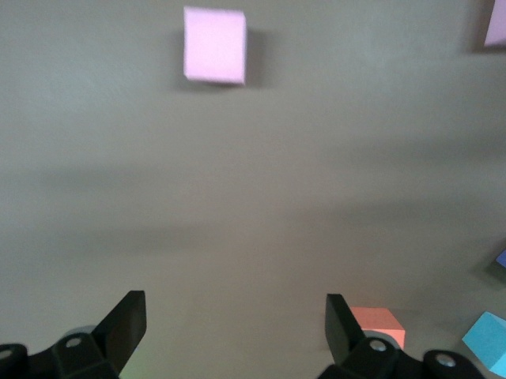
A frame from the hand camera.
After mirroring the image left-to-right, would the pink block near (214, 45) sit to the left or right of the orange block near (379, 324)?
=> Right
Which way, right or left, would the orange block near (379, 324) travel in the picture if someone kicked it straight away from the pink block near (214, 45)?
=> Right
